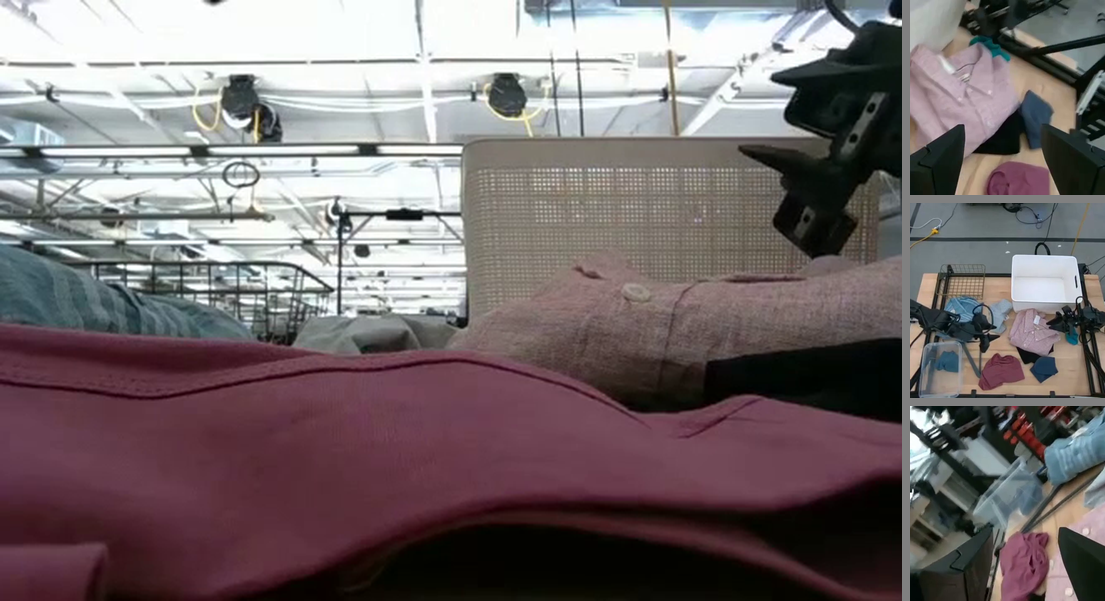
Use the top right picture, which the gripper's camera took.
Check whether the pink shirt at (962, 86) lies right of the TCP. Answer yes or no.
no
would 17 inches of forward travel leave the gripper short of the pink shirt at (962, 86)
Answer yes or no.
no
